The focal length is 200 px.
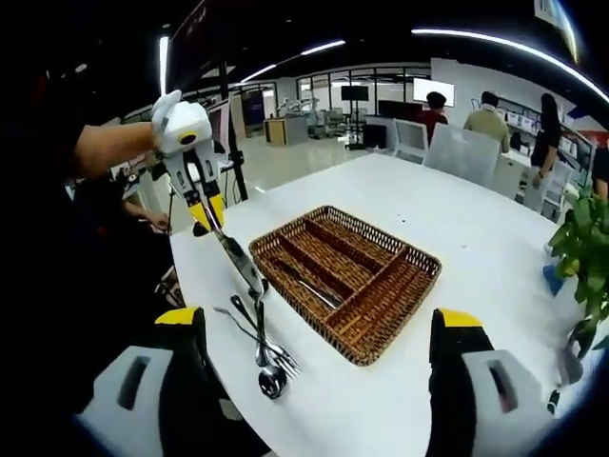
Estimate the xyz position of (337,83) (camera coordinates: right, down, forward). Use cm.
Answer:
(72.3, -456.9, 540.8)

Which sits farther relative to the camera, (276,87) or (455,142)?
(276,87)

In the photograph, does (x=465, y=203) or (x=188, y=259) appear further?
(x=465, y=203)

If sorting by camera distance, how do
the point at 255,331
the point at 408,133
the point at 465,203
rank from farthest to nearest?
1. the point at 408,133
2. the point at 465,203
3. the point at 255,331

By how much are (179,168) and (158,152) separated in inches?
1.72

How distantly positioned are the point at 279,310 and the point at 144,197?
2.050m

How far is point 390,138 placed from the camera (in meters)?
4.099

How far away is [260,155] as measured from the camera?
459.5 cm

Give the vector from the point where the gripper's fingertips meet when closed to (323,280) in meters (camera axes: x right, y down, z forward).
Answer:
(0.004, 0.059, 0.261)

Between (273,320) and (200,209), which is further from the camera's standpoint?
(273,320)

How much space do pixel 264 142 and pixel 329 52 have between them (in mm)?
3569

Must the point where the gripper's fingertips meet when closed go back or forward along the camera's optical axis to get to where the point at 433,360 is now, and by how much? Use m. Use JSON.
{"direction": "back", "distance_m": 0.068}

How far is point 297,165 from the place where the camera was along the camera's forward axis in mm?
3690

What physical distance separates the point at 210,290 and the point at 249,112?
6867 millimetres

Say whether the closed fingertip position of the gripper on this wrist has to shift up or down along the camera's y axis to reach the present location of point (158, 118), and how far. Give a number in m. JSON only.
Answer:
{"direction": "up", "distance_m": 0.183}

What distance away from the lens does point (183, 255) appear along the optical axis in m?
0.489

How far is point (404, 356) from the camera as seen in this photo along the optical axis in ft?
0.799

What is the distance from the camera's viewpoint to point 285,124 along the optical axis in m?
4.741

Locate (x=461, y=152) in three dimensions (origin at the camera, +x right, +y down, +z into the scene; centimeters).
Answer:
(84.1, -40.1, 87.4)

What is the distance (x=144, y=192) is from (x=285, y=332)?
216.0cm

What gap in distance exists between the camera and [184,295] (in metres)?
0.369

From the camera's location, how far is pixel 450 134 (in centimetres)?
91.6

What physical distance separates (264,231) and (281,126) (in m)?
5.022

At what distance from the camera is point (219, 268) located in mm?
443

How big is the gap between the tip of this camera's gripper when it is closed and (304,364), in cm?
20.9

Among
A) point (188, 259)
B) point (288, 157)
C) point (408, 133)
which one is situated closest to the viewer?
point (188, 259)

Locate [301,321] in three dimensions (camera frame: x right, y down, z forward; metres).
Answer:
(-0.025, 0.174, 0.324)
